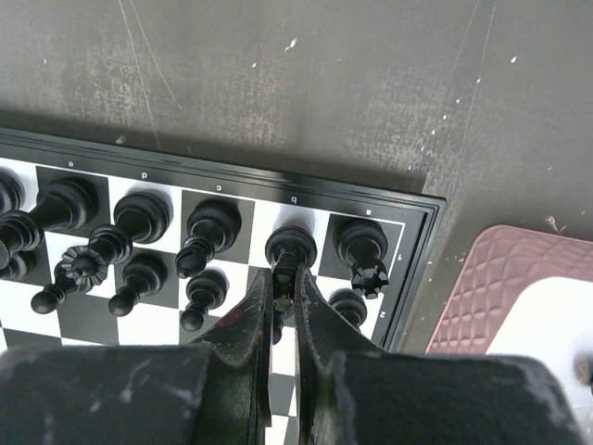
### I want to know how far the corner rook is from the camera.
Approx. 16.1 cm

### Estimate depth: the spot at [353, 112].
Approx. 17.2 cm

